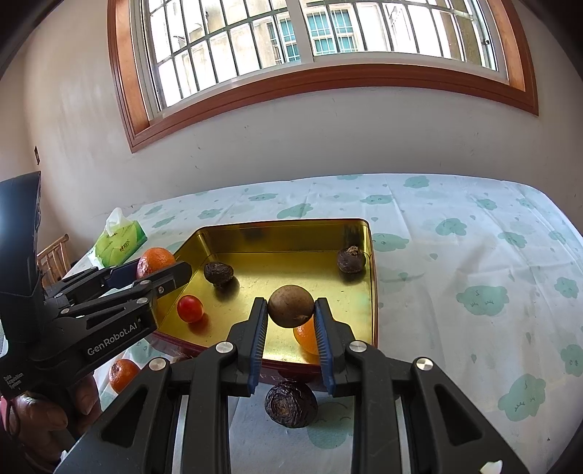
| camera distance the cherry tomato at [190, 308] minus the small brown fruit at [290, 305] | 11 centimetres |
| 3D distance between the spot at pixel [380, 69] and the cherry tomato at [190, 308] | 65 centimetres |
| 3D dist the cloud-print cloth at [473, 263] to the small brown fruit at [290, 305] | 25 centimetres |
| the cloud-print cloth at [473, 263] camera distance | 21 centimetres |
| depth of the spot at pixel [380, 69] | 41 centimetres |
| camera range to the spot at pixel [332, 430] | 12 centimetres |
| camera depth of the spot at pixel [448, 245] | 25 centimetres |
| the spot at pixel [131, 336] observed depth | 9 centimetres |
